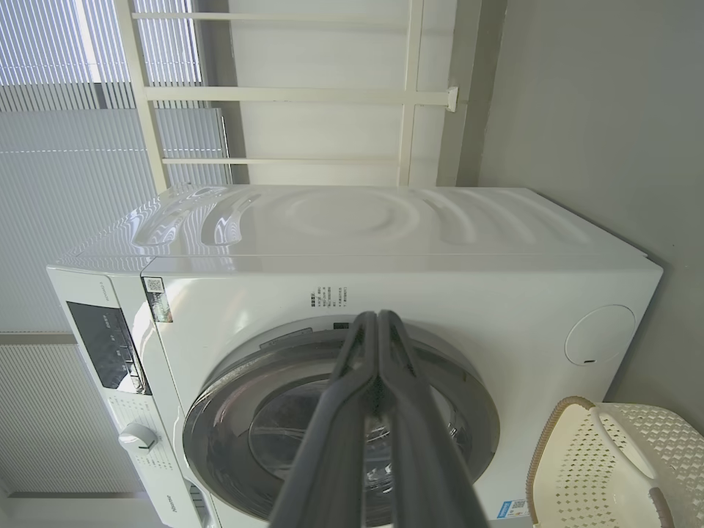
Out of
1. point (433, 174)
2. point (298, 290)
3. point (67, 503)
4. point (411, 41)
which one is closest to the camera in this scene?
point (298, 290)

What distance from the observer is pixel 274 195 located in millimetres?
623

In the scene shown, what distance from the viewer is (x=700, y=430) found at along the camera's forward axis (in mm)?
399

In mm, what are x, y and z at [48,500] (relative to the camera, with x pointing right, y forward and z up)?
(-1450, 1701, -1131)

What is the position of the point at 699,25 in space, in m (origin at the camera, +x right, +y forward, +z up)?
(0.418, 0.391, 0.288)

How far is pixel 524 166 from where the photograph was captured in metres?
0.813

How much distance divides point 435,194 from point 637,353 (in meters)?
0.391

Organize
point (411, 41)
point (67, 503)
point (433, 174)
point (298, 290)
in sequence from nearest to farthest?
point (298, 290) → point (411, 41) → point (433, 174) → point (67, 503)

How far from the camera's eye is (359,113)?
39.63 inches

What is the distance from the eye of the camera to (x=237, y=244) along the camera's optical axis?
47.2cm

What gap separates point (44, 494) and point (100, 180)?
5.479 feet

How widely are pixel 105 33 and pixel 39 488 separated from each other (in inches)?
79.39

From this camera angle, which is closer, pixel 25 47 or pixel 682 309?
pixel 682 309

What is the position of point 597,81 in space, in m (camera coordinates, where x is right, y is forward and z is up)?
(0.415, 0.580, 0.310)

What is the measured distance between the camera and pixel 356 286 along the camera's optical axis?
42.2cm

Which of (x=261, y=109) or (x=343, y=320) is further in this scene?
(x=261, y=109)

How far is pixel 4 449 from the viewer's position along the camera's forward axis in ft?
5.135

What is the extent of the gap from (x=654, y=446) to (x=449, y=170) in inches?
33.04

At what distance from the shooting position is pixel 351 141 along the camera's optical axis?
3.415 ft

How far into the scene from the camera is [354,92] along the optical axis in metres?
0.958

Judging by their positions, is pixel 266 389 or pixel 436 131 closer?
pixel 266 389

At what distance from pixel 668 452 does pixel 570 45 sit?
2.243 ft

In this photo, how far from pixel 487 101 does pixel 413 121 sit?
0.700 feet
